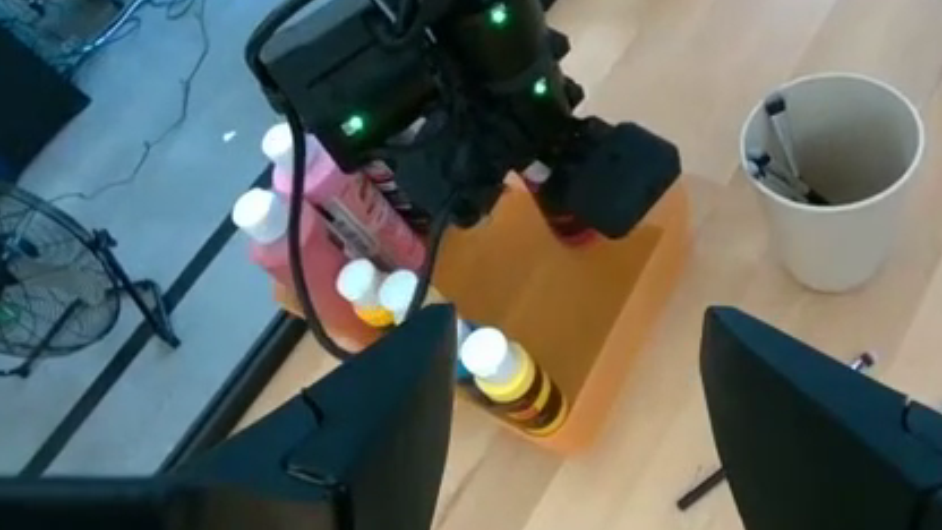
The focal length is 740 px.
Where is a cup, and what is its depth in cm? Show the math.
Location: (857, 130)
Opposite edges: (802, 283), (864, 77)
Span in the image = √((864 − 802)² + (283 − 77)²) = 215 px
Physical span ≈ 12.6 cm
Depth = focal length × physical span ÷ span in the image = 740 × 12.6 ÷ 215 = 43.4 cm
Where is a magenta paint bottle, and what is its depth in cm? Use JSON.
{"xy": [338, 191], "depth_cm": 48.3}
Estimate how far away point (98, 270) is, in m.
1.760
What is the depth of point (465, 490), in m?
0.466
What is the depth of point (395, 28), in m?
0.319
